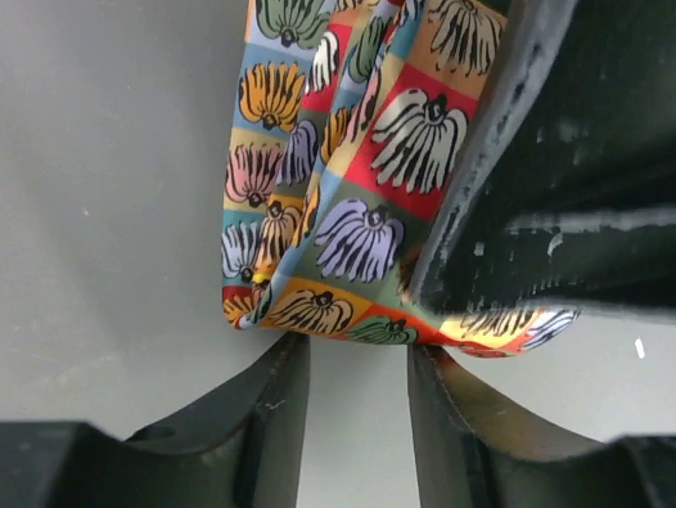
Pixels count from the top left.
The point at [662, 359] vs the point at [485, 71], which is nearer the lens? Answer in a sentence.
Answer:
When the point at [662, 359] and the point at [485, 71] are compared by distance to the camera, the closer is the point at [485, 71].
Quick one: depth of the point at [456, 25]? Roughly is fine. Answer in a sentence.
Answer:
The distance between the camera and the point at [456, 25] comes out to 0.09 m.
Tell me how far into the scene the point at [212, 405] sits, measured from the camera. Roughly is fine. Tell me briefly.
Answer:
The point at [212, 405] is at a depth of 0.09 m.
